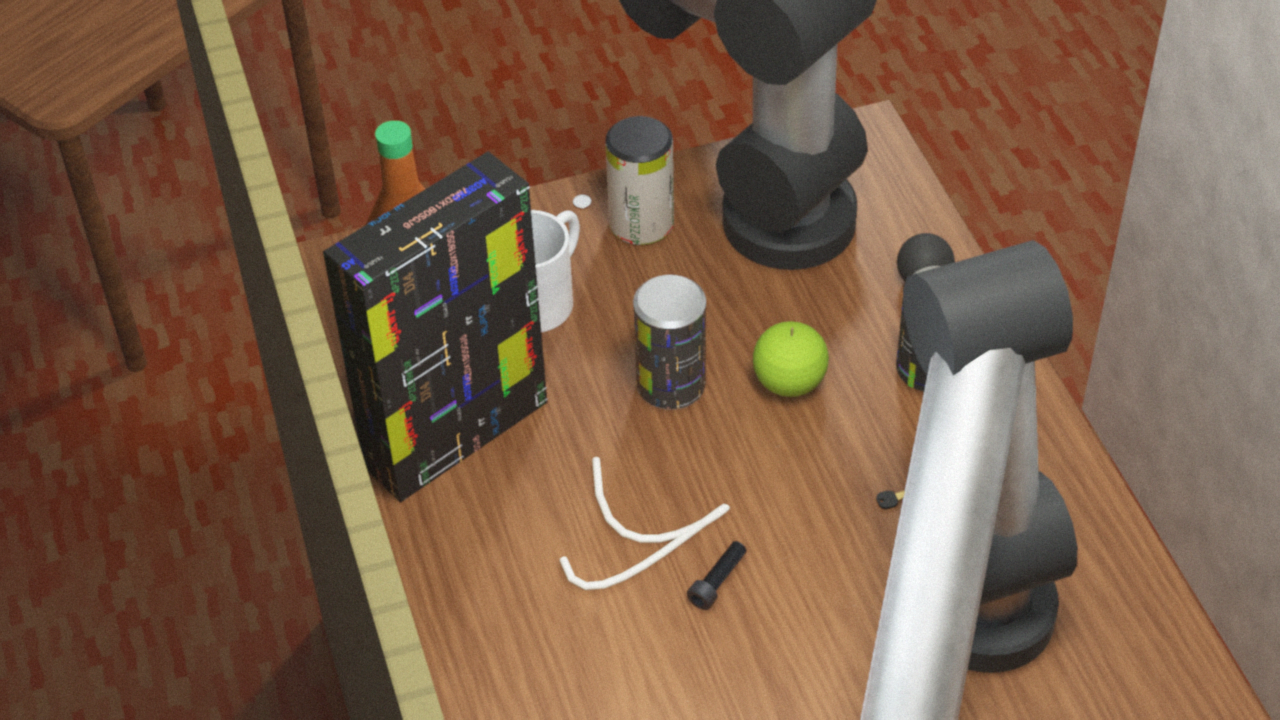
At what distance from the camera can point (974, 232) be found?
3065mm

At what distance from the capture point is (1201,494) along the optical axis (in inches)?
100.42

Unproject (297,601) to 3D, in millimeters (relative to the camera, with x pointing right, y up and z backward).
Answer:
(-430, -303, -2663)

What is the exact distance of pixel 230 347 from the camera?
2.95 m

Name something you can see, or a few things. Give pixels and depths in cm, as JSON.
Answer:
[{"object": "can", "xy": [640, 180], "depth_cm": 206.9}, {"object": "ball", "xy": [923, 254], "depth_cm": 205.1}]

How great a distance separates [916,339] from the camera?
5.440ft

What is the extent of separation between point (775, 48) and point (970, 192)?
1261mm

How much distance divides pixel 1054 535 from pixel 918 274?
26.1cm

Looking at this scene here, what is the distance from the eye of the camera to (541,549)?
1.89 meters

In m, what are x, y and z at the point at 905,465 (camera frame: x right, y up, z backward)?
(0.244, -0.097, -1.947)

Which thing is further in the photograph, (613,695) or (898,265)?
(898,265)

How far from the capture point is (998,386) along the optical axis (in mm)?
1598

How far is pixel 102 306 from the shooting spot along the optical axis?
300.7 centimetres

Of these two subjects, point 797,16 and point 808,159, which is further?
point 808,159

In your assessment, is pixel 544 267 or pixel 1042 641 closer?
pixel 1042 641

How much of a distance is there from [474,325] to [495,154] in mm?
1375

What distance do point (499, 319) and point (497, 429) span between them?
141 millimetres

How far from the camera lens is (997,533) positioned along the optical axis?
1.71 meters
